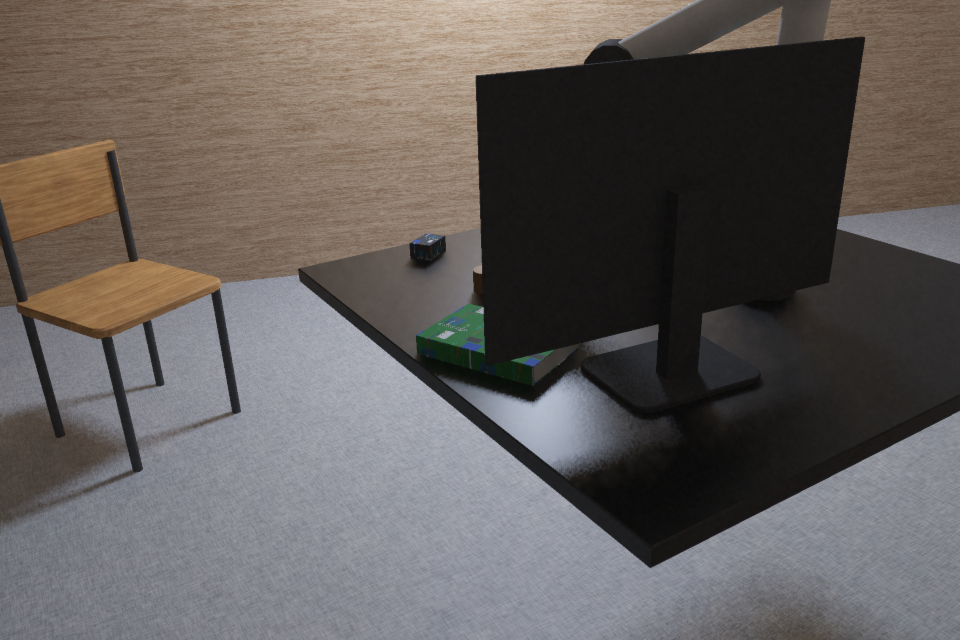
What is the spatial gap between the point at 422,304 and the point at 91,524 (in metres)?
1.303

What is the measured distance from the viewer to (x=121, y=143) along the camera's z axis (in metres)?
3.471

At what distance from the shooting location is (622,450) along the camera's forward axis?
3.428ft

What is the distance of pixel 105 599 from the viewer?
1.953 metres

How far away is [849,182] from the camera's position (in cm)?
431.2

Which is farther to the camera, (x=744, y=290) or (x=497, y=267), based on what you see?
(x=744, y=290)

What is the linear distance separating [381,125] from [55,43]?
1311 mm

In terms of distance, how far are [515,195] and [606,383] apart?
0.327 meters

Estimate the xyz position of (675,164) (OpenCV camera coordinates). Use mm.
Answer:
(254, -202, 1090)

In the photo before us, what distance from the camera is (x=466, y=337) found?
4.221 feet

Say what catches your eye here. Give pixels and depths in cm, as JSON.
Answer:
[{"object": "box", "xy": [427, 247], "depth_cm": 167.9}]

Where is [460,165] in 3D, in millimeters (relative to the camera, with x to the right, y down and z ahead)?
(-89, -705, 3825)

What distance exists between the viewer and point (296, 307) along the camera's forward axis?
3.512 m

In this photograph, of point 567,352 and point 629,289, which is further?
point 567,352

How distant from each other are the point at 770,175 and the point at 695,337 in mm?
248

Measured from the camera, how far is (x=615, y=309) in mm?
1135

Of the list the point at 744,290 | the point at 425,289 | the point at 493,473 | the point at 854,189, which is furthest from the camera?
the point at 854,189

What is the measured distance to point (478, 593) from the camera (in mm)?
1931
